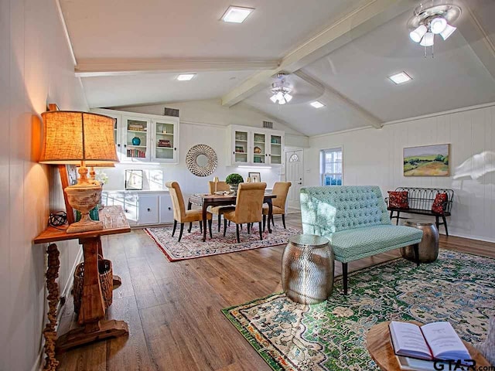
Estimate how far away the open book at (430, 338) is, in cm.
93.7
